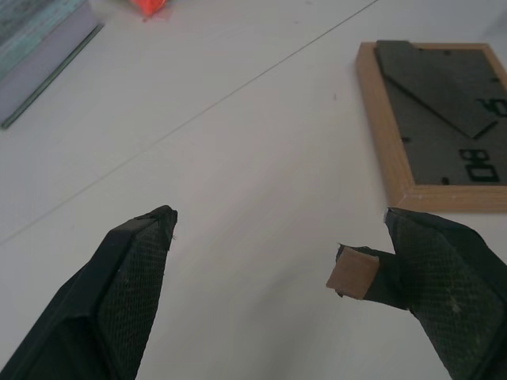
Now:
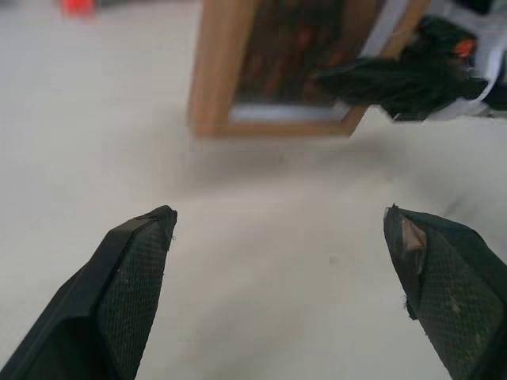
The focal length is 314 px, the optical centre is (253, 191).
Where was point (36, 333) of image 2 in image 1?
on the gripper
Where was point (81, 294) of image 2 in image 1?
on the gripper
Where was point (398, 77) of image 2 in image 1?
out of view
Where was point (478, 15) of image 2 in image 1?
out of view
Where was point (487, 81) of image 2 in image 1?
out of view
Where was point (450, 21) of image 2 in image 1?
out of view
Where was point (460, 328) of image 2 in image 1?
on the gripper
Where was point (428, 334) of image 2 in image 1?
on the gripper
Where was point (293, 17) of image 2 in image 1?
out of view
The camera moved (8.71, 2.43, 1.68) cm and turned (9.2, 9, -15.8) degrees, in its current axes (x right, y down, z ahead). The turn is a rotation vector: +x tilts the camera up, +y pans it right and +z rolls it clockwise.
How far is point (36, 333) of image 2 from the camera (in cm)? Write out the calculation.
Match in image 1: it moves with the camera, so can't triangulate
Depth ≈ 5.6 cm
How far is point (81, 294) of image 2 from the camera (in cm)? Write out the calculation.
Match in image 1: it moves with the camera, so can't triangulate
Depth ≈ 6.0 cm
